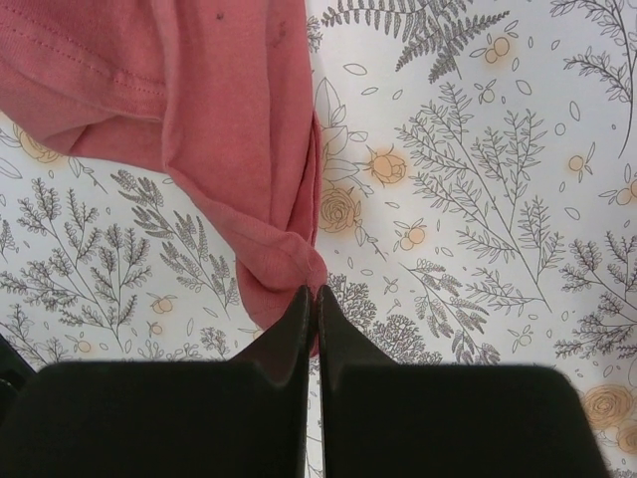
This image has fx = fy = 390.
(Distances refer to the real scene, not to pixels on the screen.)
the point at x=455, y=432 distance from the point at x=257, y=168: 16.2 cm
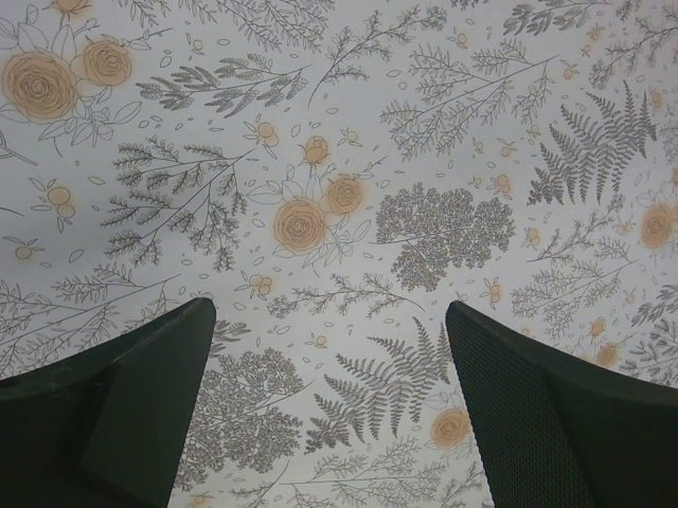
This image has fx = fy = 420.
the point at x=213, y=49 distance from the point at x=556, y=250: 33.3 cm
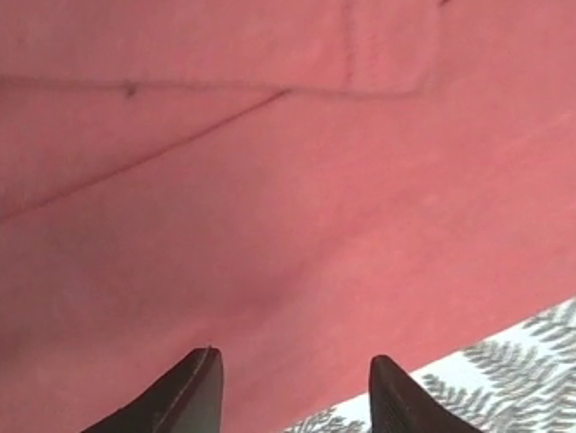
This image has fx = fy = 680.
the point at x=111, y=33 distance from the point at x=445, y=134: 8.4 cm
